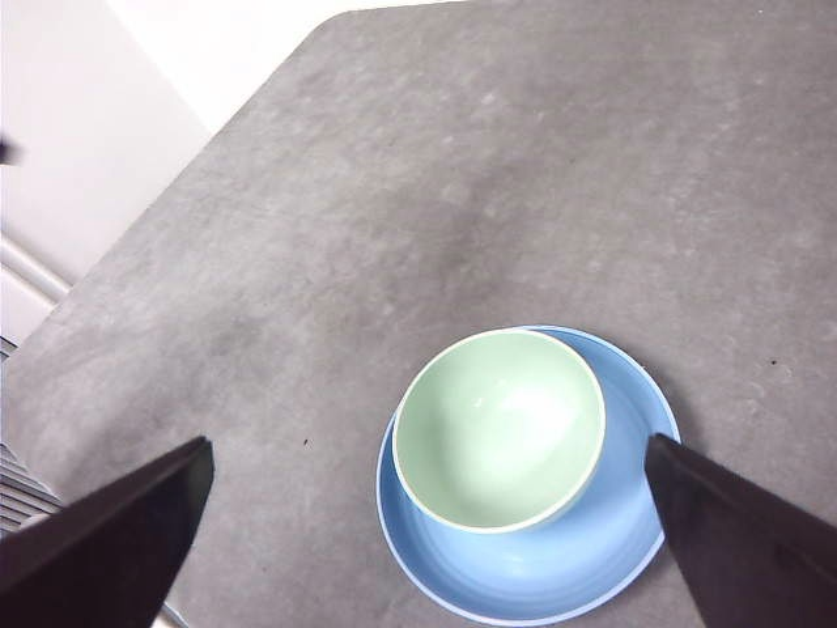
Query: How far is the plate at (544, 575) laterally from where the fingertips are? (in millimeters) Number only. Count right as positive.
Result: +69
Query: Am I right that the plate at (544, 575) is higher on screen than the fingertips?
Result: no
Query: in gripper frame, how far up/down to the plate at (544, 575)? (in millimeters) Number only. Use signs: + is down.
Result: +203
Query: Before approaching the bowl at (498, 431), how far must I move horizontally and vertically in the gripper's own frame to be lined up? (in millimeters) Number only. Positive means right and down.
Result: (+49, +158)
